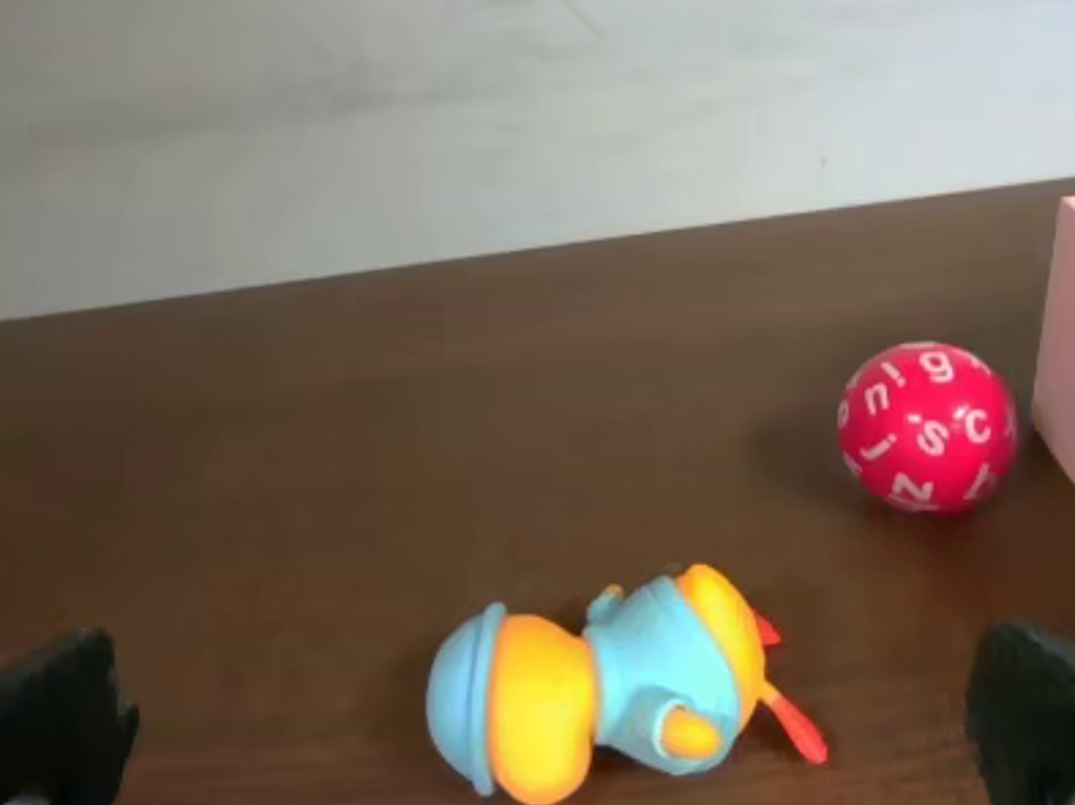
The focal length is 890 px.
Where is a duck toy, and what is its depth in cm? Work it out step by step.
Pixel: (648, 686)
Edge pixels: (426, 716), (766, 662)
Span in the image = √((766 - 426)² + (716 - 662)²) = 344 px
Physical span ≈ 10.0 cm
Depth = focal length × physical span / span in the image = 890 × 10.0 / 344 = 25.9 cm
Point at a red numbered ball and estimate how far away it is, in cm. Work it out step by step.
Pixel: (926, 407)
Edge pixels: (927, 345), (927, 511)
Span in the image = 511 - 345 = 166 px
Physical span ≈ 6.2 cm
Depth = focal length × physical span / span in the image = 890 × 6.2 / 166 = 33.2 cm
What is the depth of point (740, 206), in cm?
61.5
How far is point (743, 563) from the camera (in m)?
0.337
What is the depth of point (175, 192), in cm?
62.1
